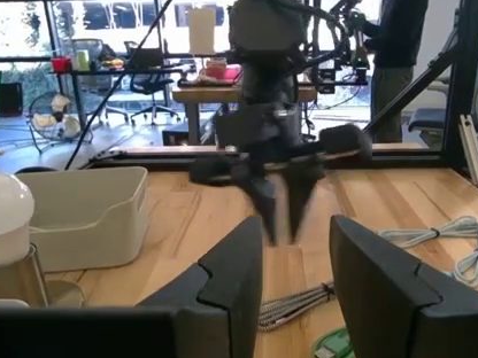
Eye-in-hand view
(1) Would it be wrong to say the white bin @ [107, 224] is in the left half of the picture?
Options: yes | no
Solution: no
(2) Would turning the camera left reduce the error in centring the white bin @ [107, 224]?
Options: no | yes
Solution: yes
